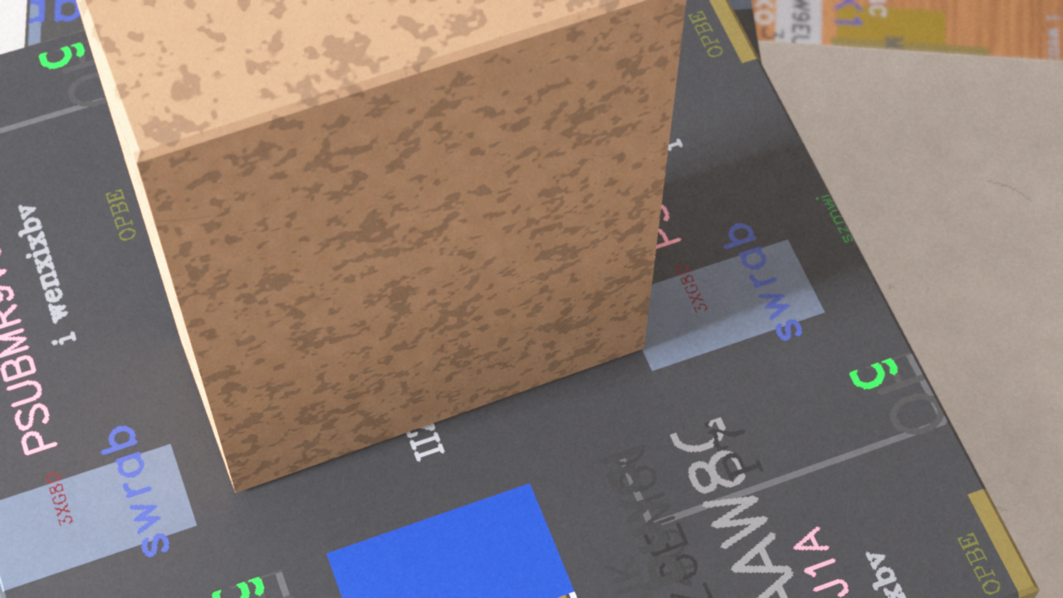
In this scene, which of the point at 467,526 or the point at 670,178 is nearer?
the point at 467,526

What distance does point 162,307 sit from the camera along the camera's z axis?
330mm

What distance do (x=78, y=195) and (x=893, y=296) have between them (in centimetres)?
16.3

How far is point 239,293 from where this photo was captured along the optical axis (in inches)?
10.39

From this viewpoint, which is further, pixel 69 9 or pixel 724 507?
pixel 69 9

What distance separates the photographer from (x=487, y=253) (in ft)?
0.919

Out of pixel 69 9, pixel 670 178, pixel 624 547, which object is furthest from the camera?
pixel 69 9

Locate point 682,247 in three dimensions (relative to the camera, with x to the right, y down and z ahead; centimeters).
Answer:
(2.5, -0.8, 33.6)

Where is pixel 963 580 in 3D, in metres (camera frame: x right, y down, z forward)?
(0.066, 0.043, 0.308)

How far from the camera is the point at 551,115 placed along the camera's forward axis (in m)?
0.257

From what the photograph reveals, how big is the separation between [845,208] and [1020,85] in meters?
0.050

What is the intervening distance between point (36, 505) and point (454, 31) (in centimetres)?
11.8

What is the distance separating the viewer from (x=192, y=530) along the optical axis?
1.021 feet

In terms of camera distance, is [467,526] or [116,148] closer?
[467,526]

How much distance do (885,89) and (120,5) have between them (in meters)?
0.227

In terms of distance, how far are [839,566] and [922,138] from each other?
14.2cm

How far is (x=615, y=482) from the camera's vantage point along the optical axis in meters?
0.316

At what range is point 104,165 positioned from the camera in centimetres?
34.3

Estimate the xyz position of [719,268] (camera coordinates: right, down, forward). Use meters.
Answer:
(0.031, -0.005, 0.334)

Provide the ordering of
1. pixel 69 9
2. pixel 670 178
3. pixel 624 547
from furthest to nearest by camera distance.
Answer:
pixel 69 9
pixel 670 178
pixel 624 547

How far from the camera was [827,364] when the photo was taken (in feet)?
1.069

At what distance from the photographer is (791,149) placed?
1.134 feet

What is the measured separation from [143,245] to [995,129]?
7.35 inches
